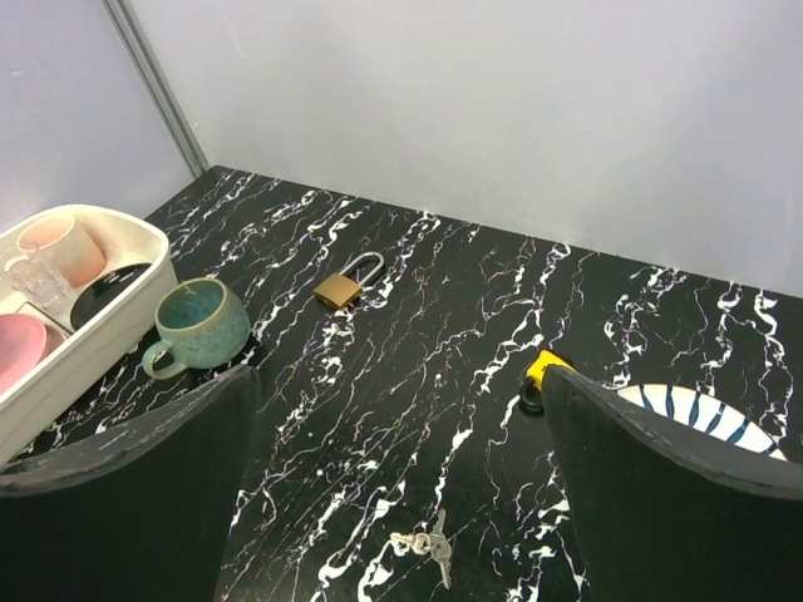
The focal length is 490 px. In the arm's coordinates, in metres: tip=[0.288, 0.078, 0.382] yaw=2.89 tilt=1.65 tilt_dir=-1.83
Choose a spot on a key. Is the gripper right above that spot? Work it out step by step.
Key: at (439, 544)
Where the gripper would land: below the image
Gap right in the image ≈ -0.012 m
Gap up in the image ≈ 0.072 m
Image right, in the arm's axes = (cos(yaw), sin(yaw)) = (cos(2.89), sin(2.89)) = (-0.969, 0.249)
Image up, in the arm's axes = (-sin(yaw), cos(yaw)) = (-0.249, -0.969)
Move = gap right × image right + gap up × image up = -0.012 × (-0.969, 0.249) + 0.072 × (-0.249, -0.969) = (-0.006, -0.073) m
New position = tip + move = (0.288, 0.078) + (-0.006, -0.073) = (0.282, 0.005) m
Distance to move = √((-0.006)² + (-0.073)²) = 0.073 m
Lined up (within 0.02 m)? 0.073 ≥ 0.02, so no
